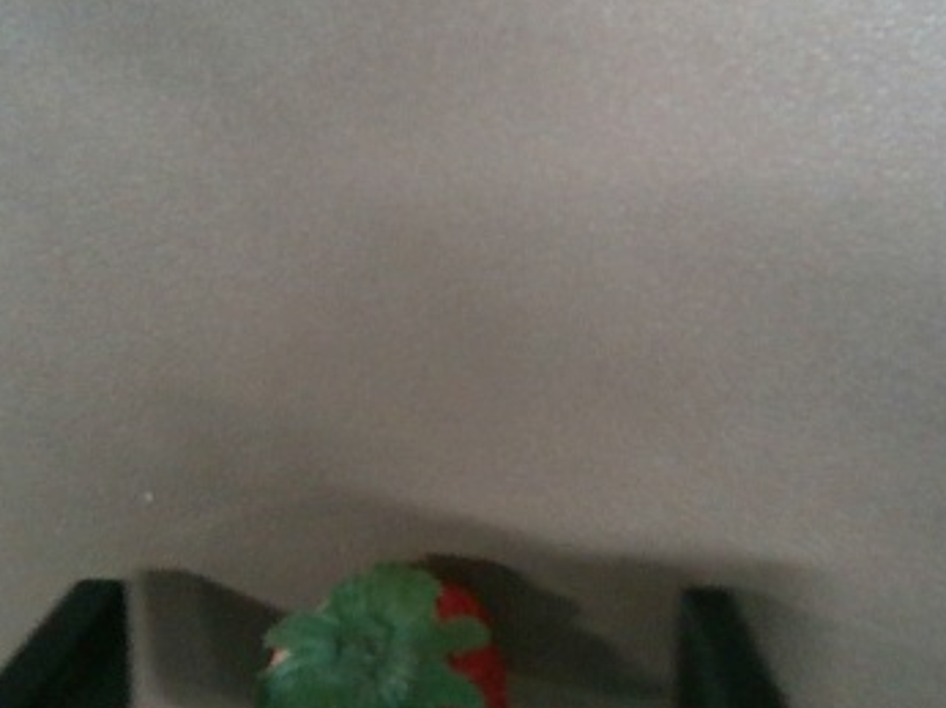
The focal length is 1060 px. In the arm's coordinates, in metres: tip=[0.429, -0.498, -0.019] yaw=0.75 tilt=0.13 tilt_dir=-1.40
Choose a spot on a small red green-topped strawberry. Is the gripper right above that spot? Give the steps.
Small red green-topped strawberry: at (381, 695)
Where the gripper would land: (404, 658)
Gap right in the image ≈ 0.002 m
Gap up in the image ≈ 0.016 m, ignoring height (the point only appears below the landing spot because of the viewpoint)
Image right, in the arm's axes = (cos(yaw), sin(yaw)) = (cos(0.75), sin(0.75)) = (0.732, 0.682)
Image up, in the arm's axes = (-sin(yaw), cos(yaw)) = (-0.682, 0.732)
Move = gap right × image right + gap up × image up = 0.002 × (0.732, 0.682) + 0.016 × (-0.682, 0.732) = (-0.009, 0.013) m
New position = tip + move = (0.429, -0.498) + (-0.009, 0.013) = (0.420, -0.485) m
Distance to move = √((-0.009)² + 0.013²) = 0.016 m
Lined up (within 0.02 m)? 0.016 < 0.02, so yes
